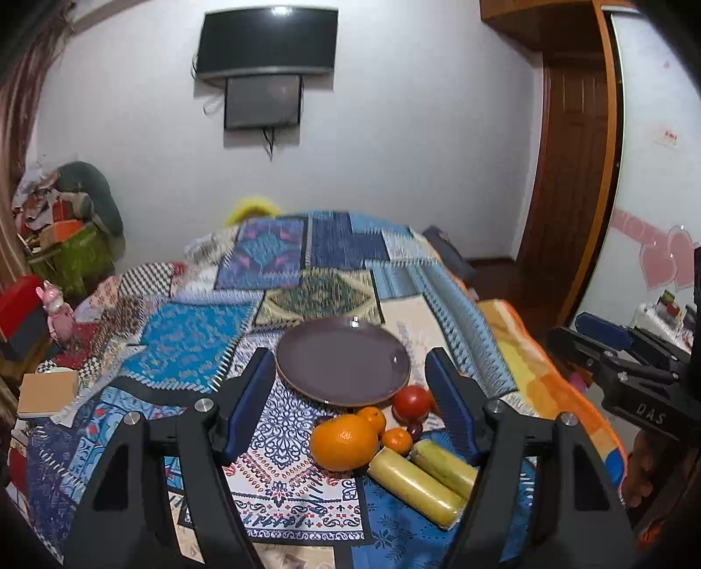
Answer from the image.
Which one is more distant from the lens: the spot at pixel (198, 169) or the patchwork quilt at (280, 280)? The spot at pixel (198, 169).
From where this photo was taken, how far away is the red tomato at (412, 402)? Use centimetres. Approximately 29 cm.
Taking 60 cm as the threshold, is the empty purple plate at (344, 360) beyond it from the camera? No.
What distance separates the spot at pixel (498, 269) from the camera? Use centimetres. Approximately 208 cm.
Find out if the spot at pixel (206, 357) is farther than 20 cm from the camera Yes.
Given the spot at pixel (457, 392) and the spot at pixel (144, 134), return the one farther from the camera. The spot at pixel (144, 134).
Is the spot at pixel (380, 368) nearer to the point the photo was taken from than the spot at pixel (352, 120)? Yes.
Straight-line distance, the empty purple plate at (344, 360) to the spot at pixel (498, 269)? Use centimetres. Approximately 213 cm.
